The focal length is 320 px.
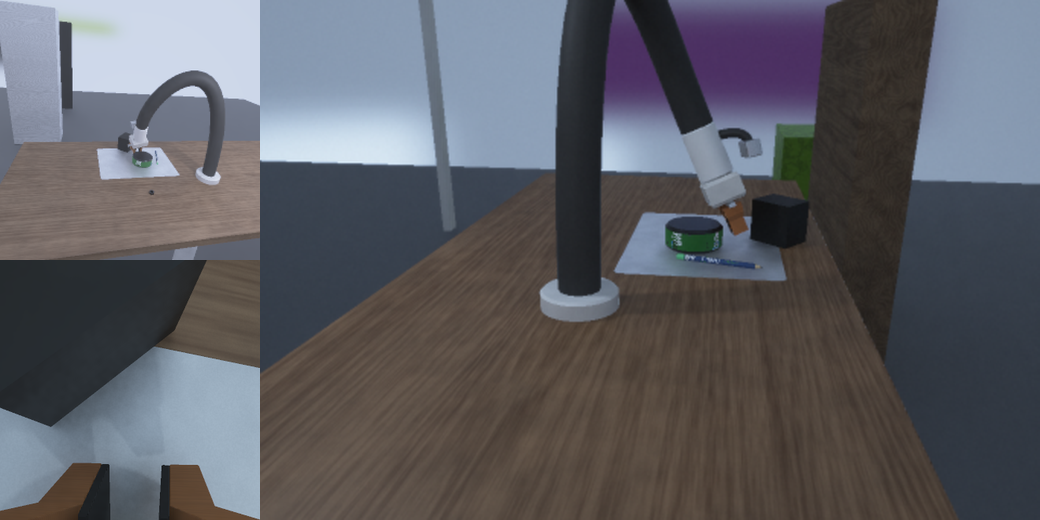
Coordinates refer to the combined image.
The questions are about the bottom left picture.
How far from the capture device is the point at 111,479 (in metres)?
0.126

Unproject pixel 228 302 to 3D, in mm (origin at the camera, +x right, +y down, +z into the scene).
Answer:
(46, -41, 143)

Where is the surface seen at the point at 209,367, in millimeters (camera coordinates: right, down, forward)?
(35, -10, 136)

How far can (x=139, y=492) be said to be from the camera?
125mm

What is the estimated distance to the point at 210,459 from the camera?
0.128 metres

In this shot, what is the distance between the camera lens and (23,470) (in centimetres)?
12.5

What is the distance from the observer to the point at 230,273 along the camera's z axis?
14.6 centimetres

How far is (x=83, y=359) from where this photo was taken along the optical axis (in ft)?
0.281

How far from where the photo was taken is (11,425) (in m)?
0.128

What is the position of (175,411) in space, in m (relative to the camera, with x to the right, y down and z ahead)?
(0.020, 0.009, 0.131)

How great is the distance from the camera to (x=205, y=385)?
0.134 metres

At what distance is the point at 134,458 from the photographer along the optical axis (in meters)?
0.127
